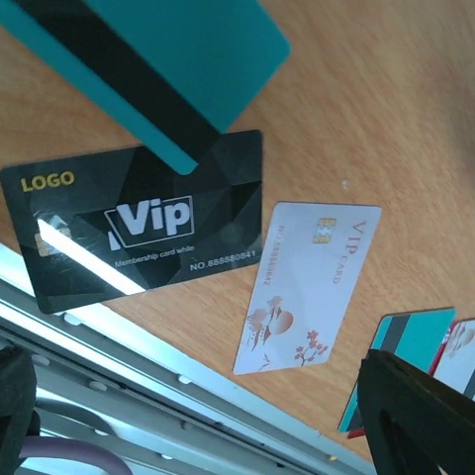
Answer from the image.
<question>For the grey VIP card at [111, 225] to come early in a sideways sweep across the picture, which side should the sweep start on, left or right?</question>
<answer>left</answer>
<question>If fog creeps into the image from the top edge, which of the teal credit card at [174, 68] or the white card at [318, 242] is swallowed first?</question>
<answer>the teal credit card</answer>
<question>Would the grey VIP card at [111, 225] appear on the right or left if this photo were shown unmirrored?</question>
<answer>left</answer>
<question>With y measured upward from the image's bottom edge, which of the teal credit card at [174, 68] or the grey VIP card at [111, 225] comes first when sorting by y descending?</question>
<answer>the teal credit card</answer>
<question>After rotating the image 180 degrees, does the white card at [318, 242] appear to the left of the teal credit card at [174, 68]?</question>
<answer>yes</answer>
